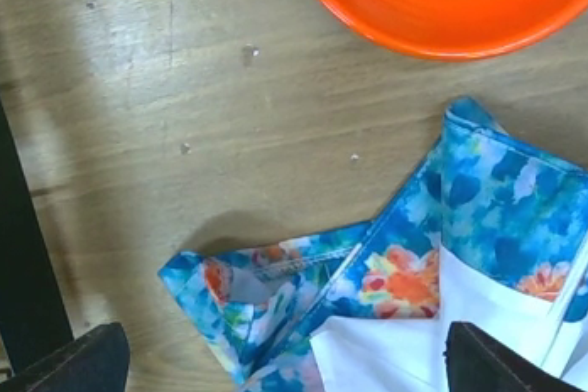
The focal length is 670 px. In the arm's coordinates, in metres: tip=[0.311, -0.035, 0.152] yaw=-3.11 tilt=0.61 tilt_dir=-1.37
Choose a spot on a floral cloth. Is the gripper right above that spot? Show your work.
Floral cloth: pixel (506, 205)
Going straight down, the gripper lands at: (333, 210)
Gap right in the picture ~ 0.063 m
Gap up in the picture ~ 0.012 m
Picture right, in the arm's axes = (cos(yaw), sin(yaw)) = (cos(-3.11), sin(-3.11)) = (-1.000, -0.032)
Picture up, in the arm's axes = (-sin(yaw), cos(yaw)) = (0.032, -1.000)
Move = gap right * picture right + gap up * picture up = 0.063 * (-1.000, -0.032) + 0.012 * (0.032, -1.000) = (-0.063, -0.014) m
Goal = tip + move = (0.311, -0.035) + (-0.063, -0.014) = (0.248, -0.049) m
Length of the move = sqrt((-0.063)**2 + (-0.014)**2) = 0.065 m
Lined up (within 0.02 m)? 0.065 >= 0.02, so no
